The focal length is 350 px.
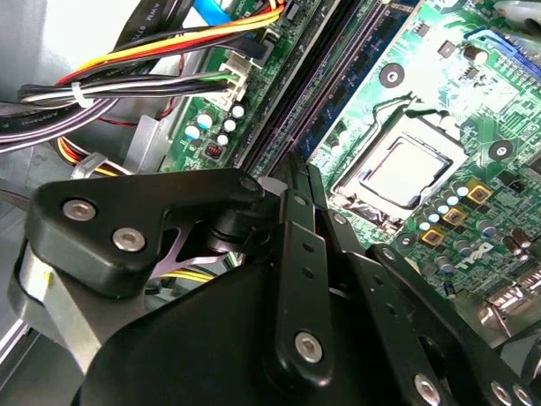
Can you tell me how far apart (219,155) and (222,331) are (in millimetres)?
136

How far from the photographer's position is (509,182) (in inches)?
7.59

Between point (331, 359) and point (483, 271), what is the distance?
0.218 m

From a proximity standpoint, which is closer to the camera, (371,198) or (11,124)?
(11,124)

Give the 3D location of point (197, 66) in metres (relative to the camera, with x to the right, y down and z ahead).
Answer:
(-0.038, -0.070, 0.179)

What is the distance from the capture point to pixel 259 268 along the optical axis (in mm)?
89

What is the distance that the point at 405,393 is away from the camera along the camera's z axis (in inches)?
2.46

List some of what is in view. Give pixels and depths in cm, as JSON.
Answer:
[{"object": "ram", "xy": [347, 97], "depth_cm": 17.3}]

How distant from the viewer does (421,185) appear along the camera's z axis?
0.643 ft

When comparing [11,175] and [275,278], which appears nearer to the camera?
[275,278]

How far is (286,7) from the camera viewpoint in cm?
13.6

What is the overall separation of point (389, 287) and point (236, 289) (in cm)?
4.3

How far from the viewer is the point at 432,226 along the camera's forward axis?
0.699 feet

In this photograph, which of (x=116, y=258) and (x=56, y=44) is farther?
(x=56, y=44)

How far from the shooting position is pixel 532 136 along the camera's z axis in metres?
0.181

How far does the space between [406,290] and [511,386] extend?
3.4 centimetres

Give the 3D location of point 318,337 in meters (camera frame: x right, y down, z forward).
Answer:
(0.009, 0.026, 0.067)

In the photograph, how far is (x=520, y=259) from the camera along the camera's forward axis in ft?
0.699
